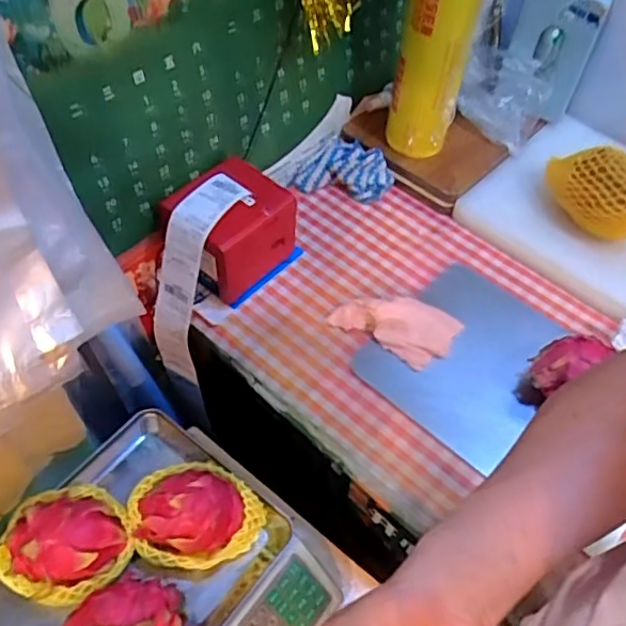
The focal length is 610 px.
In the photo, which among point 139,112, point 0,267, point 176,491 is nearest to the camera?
point 0,267

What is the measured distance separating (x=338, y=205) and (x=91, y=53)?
1.367 ft

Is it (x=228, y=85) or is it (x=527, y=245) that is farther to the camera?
(x=527, y=245)

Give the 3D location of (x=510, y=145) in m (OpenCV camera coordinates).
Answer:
(0.306, -0.260, 0.948)

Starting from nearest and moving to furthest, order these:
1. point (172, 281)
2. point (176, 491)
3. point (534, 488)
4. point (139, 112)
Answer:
point (534, 488) < point (176, 491) < point (139, 112) < point (172, 281)

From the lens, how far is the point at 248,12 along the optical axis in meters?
0.727

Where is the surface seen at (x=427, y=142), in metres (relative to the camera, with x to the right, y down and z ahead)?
(0.171, -0.254, 0.910)

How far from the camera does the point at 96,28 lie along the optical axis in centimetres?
60.3

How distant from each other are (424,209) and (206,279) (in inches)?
13.90

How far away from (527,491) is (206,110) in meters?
0.575

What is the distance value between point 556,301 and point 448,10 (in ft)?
1.290

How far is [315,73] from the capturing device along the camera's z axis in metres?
0.857

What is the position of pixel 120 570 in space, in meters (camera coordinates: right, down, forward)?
(-0.192, 0.257, 0.608)

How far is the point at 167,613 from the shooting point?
21.83 inches

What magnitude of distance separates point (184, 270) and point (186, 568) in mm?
333

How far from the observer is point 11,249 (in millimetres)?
325

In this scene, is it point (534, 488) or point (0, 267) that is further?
point (534, 488)

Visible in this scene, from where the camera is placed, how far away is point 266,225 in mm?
742

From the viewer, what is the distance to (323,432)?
27.76 inches

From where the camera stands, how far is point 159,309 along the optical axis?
30.75 inches

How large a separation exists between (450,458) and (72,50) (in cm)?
57.3

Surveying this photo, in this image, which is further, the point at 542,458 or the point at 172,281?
the point at 172,281

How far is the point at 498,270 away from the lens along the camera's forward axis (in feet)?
2.769
